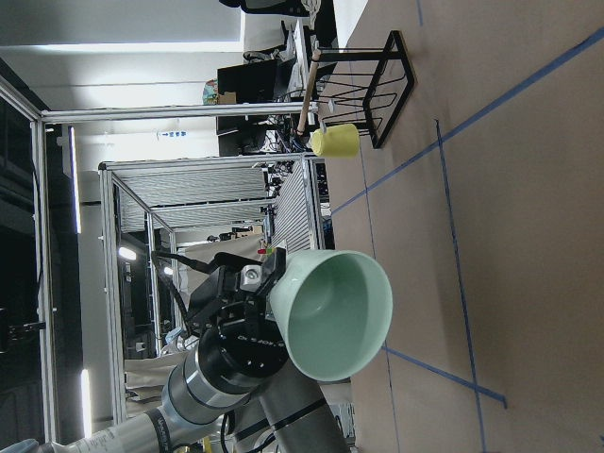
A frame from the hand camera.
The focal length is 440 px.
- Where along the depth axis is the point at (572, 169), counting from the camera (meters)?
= 0.459
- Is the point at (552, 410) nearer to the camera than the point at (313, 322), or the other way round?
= point at (313, 322)
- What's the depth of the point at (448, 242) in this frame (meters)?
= 0.730
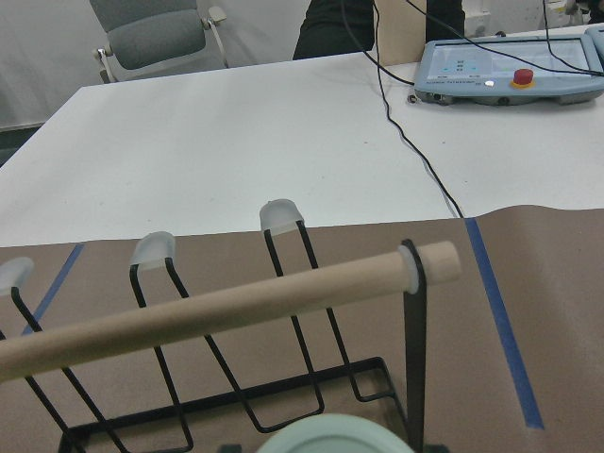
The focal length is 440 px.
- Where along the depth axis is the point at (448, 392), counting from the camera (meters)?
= 0.295
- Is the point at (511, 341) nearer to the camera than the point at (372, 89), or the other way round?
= point at (511, 341)
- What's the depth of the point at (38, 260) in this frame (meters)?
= 0.466
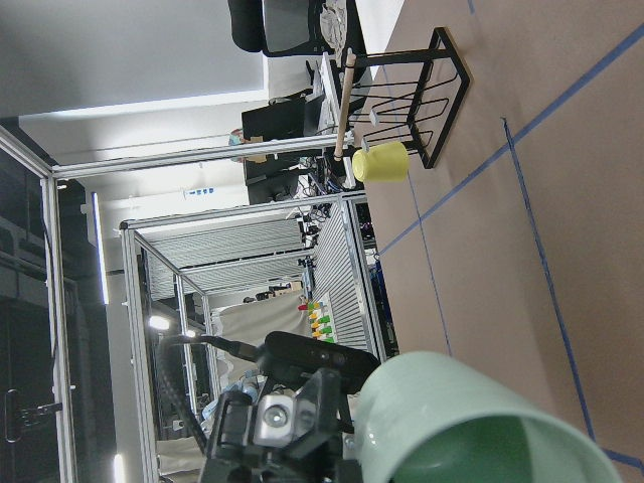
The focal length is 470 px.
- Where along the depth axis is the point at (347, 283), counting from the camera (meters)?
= 2.285
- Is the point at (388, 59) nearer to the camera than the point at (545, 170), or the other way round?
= point at (545, 170)
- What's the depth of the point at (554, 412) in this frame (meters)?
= 0.636
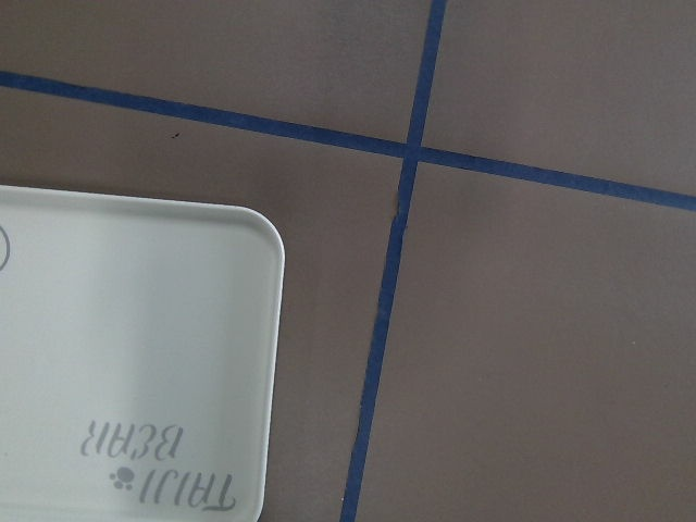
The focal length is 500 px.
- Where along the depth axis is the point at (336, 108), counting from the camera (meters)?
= 0.345
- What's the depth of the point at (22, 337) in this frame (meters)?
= 0.335
